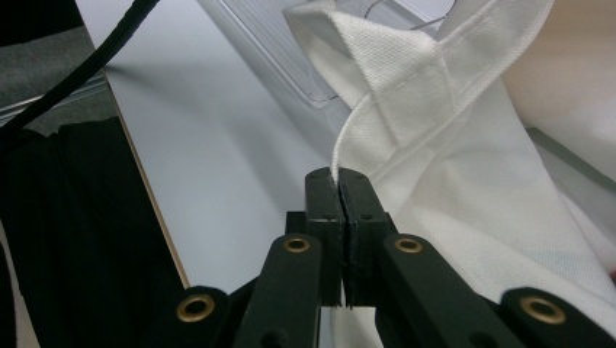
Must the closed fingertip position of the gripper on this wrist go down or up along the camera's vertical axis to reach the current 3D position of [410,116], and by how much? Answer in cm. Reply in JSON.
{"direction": "up", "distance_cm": 2.6}

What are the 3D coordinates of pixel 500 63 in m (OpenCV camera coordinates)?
(0.073, -0.042, 0.118)

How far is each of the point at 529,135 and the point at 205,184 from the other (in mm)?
214

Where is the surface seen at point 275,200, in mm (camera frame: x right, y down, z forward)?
(-19, 16, 188)

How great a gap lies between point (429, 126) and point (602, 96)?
12.9cm

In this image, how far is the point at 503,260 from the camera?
0.149 meters

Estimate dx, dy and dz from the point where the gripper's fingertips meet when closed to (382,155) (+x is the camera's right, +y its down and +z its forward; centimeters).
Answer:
(2.1, -1.4, 1.2)

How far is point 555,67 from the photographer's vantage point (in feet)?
0.583

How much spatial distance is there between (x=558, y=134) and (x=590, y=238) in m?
0.063

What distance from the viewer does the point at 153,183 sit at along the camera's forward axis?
19.6 cm

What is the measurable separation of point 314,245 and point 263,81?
20.0 centimetres

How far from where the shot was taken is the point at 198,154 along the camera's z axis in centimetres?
20.7

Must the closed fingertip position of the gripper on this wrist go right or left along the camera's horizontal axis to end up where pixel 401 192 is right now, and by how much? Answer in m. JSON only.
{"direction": "right", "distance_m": 0.039}

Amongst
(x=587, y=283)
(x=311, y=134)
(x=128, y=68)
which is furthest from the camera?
(x=128, y=68)

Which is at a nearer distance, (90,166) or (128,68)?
(128,68)

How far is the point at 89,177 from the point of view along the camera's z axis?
0.916 feet

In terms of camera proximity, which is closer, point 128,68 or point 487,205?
point 487,205

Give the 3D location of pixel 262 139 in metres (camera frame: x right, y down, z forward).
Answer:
(-0.031, -0.023, 0.214)

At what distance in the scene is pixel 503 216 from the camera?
0.170 meters

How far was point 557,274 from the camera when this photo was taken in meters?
0.137

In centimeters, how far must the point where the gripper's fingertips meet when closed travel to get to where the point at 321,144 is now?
10.3

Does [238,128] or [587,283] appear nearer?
[587,283]

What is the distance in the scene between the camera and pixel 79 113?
99.7 cm

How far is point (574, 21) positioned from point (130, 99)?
0.928 feet

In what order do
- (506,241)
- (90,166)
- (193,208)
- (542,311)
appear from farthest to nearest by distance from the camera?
(90,166), (193,208), (506,241), (542,311)

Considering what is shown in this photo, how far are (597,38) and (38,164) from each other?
414mm

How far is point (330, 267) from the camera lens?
0.263ft
